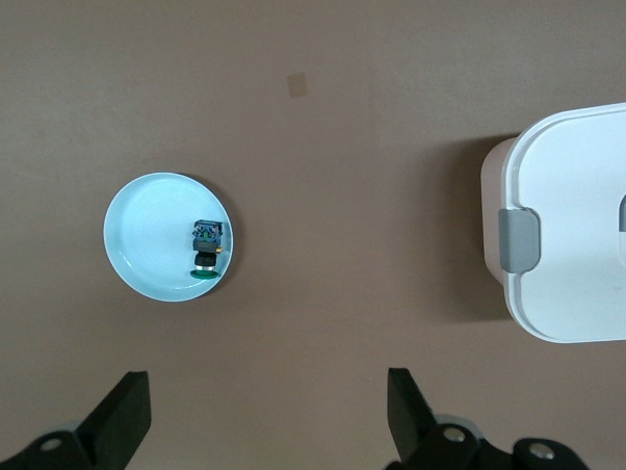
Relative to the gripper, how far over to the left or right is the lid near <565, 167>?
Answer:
right by 10.4 inches
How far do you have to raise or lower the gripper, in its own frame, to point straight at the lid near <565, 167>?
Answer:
up by 3.8 inches
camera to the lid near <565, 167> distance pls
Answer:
14.9 inches
